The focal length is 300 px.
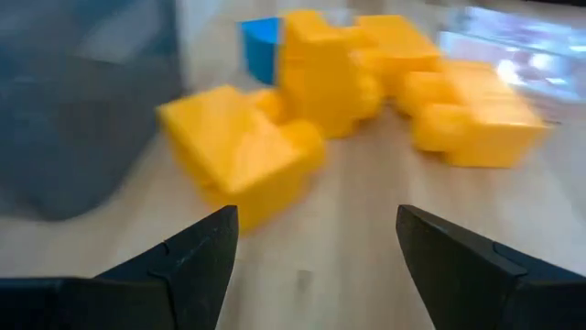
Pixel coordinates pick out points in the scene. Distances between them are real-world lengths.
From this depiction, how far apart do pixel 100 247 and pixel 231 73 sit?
0.143m

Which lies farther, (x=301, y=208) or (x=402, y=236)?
(x=301, y=208)

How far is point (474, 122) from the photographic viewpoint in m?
0.149

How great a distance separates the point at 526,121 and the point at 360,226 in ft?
0.336

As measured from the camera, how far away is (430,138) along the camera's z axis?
16.1 centimetres

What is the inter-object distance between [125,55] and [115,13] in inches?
0.66

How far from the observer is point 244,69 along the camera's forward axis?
0.730 feet

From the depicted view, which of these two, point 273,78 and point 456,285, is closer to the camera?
point 456,285

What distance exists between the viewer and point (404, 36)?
0.206 m

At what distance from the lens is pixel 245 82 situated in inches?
8.31

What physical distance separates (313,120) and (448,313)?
0.107m

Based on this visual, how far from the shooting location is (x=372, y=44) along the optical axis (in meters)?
0.202

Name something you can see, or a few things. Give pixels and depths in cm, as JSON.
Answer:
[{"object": "yellow blocks", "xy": [276, 137], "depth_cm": 13.1}]

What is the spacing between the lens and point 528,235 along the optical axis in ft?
0.468

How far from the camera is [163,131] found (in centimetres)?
17.2

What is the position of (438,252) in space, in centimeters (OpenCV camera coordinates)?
(4.0, 2.3, 8.2)

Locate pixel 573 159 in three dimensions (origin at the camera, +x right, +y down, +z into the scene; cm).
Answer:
(17.2, -0.5, 18.1)

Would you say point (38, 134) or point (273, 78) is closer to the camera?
point (38, 134)
